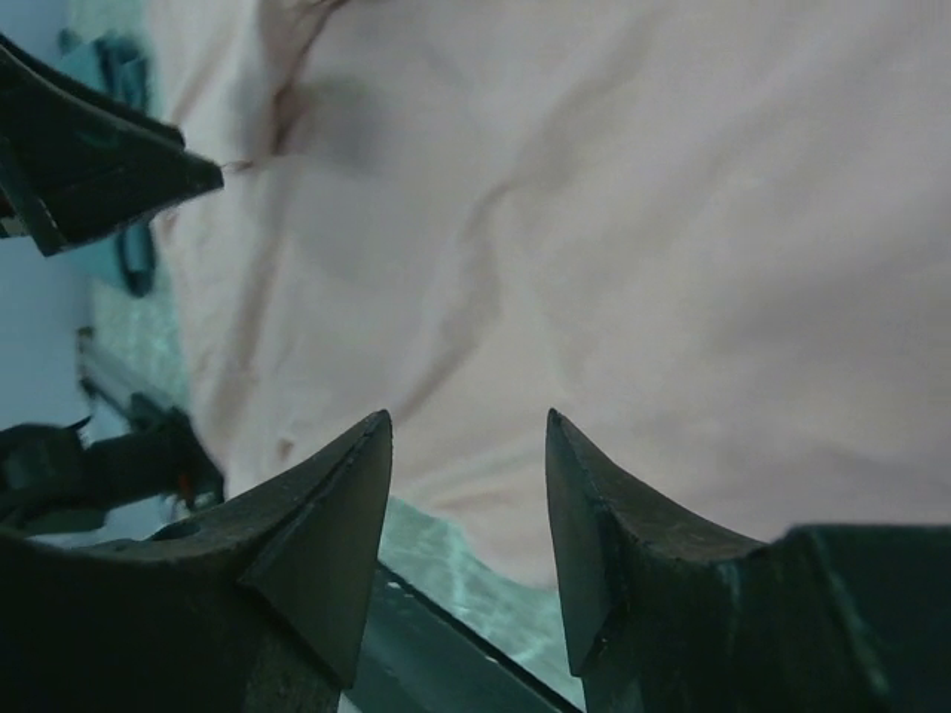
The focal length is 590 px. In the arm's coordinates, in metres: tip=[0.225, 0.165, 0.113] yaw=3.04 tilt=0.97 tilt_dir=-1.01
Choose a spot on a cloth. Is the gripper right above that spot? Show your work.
Cloth: at (651, 219)
Going straight down, the gripper lands at: (656, 368)
Gap right in the picture ≈ -0.005 m
Gap up in the picture ≈ 0.055 m
Picture right, in the arm's axes = (cos(yaw), sin(yaw)) = (cos(3.04), sin(3.04)) = (-0.995, 0.101)
Picture up, in the arm's axes = (-sin(yaw), cos(yaw)) = (-0.101, -0.995)
Move = gap right * picture right + gap up * picture up = -0.005 * (-0.995, 0.101) + 0.055 * (-0.101, -0.995) = (-0.001, -0.055) m
Target = tip + move = (0.225, 0.165) + (-0.001, -0.055) = (0.224, 0.110) m
Distance to move = sqrt((-0.001)^2 + (-0.055)^2) = 0.055 m
Lined up (within 0.02 m)? 0.055 >= 0.02, so no
